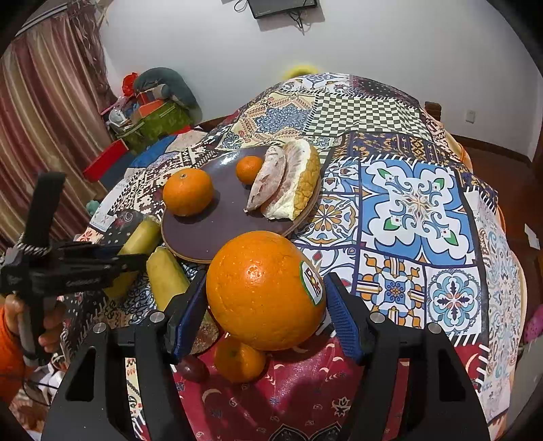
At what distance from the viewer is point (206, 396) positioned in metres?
0.11

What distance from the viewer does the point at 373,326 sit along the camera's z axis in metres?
0.07

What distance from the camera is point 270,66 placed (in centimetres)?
110.9

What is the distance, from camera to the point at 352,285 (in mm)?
141

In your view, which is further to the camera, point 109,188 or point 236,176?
point 109,188

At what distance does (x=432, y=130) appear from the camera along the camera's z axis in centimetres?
32.0

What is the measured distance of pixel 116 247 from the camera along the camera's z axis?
0.707ft

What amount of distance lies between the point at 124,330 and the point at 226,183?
0.763ft

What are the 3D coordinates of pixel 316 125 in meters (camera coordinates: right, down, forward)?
(0.104, -0.202, 0.383)

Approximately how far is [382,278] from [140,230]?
0.853ft

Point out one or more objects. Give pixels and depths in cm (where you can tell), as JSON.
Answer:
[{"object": "patchwork tablecloth", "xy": [407, 210], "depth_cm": 17.3}, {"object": "small screen", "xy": [281, 6]}]

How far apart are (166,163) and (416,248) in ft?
1.36

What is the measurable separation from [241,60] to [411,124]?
4.274ft

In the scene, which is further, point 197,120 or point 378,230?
point 197,120

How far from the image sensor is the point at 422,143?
0.848 feet

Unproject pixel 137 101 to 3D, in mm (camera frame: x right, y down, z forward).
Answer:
(-1036, -1003, 1257)

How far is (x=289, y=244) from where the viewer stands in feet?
0.35

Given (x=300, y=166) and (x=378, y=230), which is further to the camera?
(x=300, y=166)
